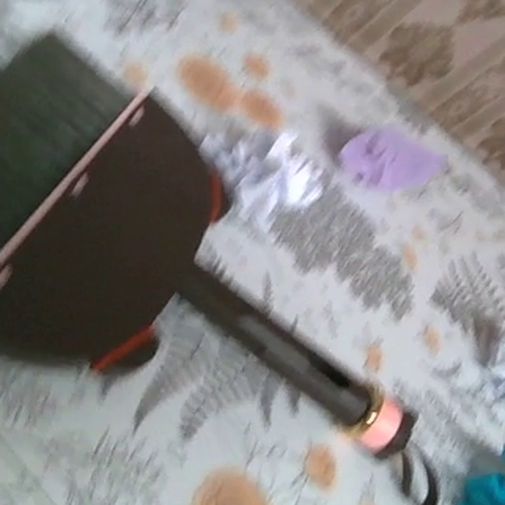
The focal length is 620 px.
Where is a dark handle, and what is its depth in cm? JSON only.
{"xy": [345, 397], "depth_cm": 28.4}
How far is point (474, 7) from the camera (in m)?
0.519
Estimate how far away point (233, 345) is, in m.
0.287
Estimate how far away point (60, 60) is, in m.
0.291
